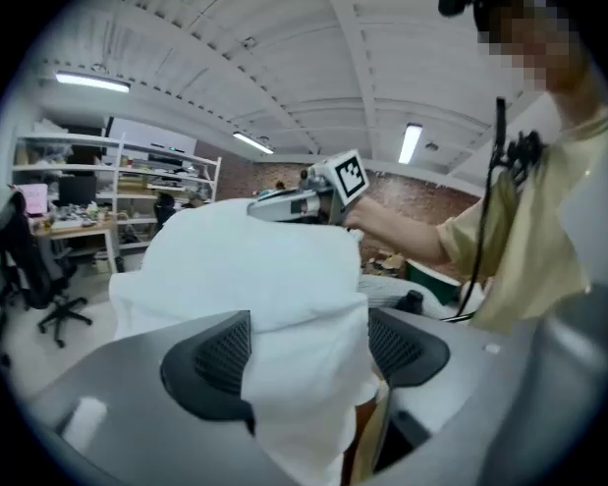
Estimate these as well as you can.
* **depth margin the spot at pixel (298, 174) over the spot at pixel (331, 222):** 335.0 cm
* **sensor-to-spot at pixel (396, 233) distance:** 23.3 cm
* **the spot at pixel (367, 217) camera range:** 22.6 cm
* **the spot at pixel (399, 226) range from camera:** 23.2 cm
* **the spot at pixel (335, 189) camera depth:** 19.3 cm
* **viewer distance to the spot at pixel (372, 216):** 22.6 cm
